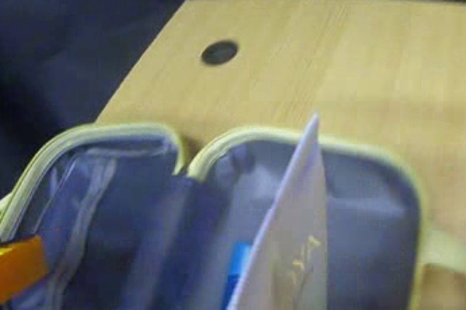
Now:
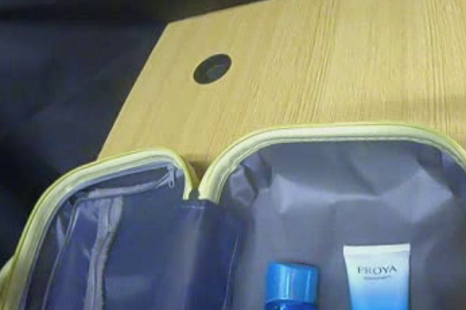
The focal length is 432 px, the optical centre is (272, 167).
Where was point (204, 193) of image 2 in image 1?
[192, 171]
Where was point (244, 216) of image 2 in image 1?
[223, 197]
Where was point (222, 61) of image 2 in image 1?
[230, 47]
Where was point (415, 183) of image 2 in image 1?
[374, 197]
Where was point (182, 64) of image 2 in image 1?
[193, 41]
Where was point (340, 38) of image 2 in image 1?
[342, 47]
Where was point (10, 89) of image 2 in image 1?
[24, 37]
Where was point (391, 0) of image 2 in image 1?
[398, 20]
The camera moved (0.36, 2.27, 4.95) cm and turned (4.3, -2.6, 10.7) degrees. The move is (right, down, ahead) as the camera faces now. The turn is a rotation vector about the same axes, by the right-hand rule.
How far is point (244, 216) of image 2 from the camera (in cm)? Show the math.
Same point in image 1: (223, 197)
Lens distortion: too large to triangulate
Depth by eye ≈ 37.6 cm
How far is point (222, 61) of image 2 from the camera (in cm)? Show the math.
Same point in image 1: (230, 47)
Lens distortion: too large to triangulate
Depth by eye ≈ 54.9 cm
